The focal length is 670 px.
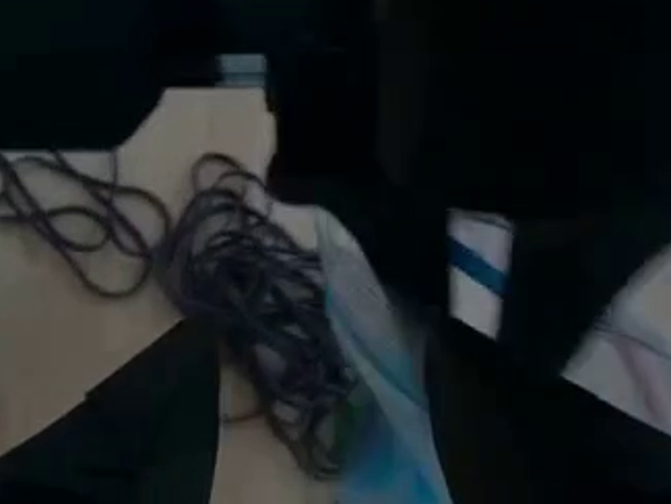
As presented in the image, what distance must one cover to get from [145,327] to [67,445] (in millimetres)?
206

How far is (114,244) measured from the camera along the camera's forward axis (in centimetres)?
26.5

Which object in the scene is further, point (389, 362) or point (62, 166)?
point (62, 166)

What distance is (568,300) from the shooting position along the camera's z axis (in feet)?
0.413

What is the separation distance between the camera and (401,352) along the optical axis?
0.428 ft

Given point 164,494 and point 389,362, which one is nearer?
point 164,494

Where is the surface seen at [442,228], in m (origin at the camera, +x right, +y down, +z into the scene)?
(0.017, -0.004, 0.113)

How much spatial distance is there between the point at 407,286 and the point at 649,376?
36.2 centimetres

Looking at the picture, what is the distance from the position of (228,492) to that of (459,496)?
0.620 feet

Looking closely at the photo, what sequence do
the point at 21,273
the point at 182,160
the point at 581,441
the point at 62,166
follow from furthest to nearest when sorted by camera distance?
the point at 182,160 > the point at 62,166 > the point at 21,273 > the point at 581,441

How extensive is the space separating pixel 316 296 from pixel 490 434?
8.94 inches

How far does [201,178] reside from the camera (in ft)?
0.976

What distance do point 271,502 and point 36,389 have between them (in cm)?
10.3

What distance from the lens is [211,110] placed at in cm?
31.2

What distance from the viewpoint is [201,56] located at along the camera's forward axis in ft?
0.359

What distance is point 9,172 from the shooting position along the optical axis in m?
0.249

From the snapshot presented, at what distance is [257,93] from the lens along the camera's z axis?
1.084ft

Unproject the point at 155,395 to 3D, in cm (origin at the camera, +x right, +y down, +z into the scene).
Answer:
(-2.0, 1.6, 7.4)

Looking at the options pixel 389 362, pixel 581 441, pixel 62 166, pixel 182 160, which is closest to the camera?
pixel 581 441

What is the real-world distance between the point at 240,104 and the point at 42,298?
137 millimetres

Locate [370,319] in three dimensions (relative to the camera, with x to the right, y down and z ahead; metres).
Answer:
(0.006, 0.013, 0.131)

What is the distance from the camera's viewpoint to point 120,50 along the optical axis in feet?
0.299

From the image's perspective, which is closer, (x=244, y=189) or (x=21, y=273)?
(x=21, y=273)
